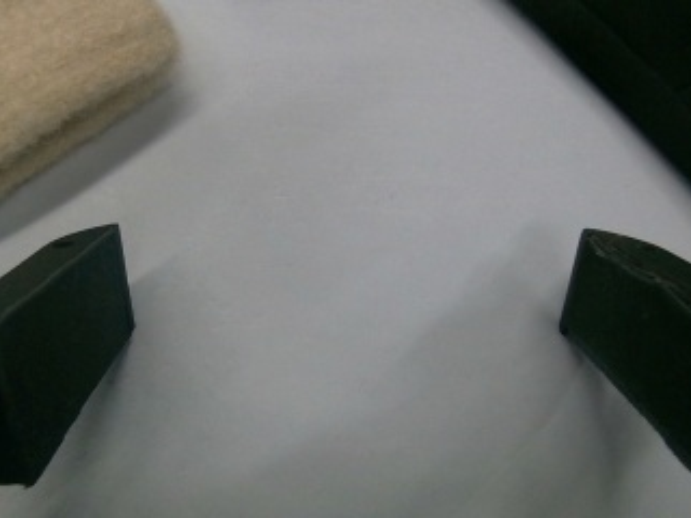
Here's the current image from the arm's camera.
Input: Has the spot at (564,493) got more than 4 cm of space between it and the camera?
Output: Yep
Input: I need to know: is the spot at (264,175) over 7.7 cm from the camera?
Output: Yep
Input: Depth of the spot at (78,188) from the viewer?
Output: Approximately 10.8 cm
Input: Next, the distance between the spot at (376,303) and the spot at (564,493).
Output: Approximately 5.0 cm
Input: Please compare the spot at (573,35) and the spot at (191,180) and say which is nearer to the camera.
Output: The spot at (191,180)
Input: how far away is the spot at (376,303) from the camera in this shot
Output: Approximately 10.2 cm
